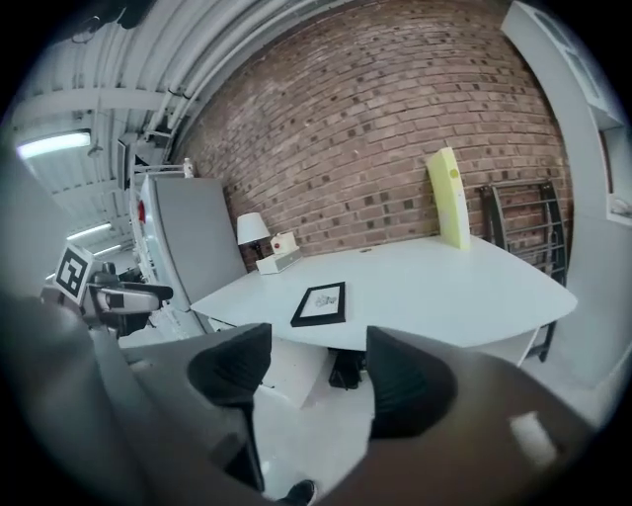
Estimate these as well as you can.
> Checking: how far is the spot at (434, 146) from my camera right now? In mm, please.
479 mm
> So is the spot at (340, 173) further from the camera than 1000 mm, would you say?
no
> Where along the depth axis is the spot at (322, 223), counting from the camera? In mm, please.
816 mm
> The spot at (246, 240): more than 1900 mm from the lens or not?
no
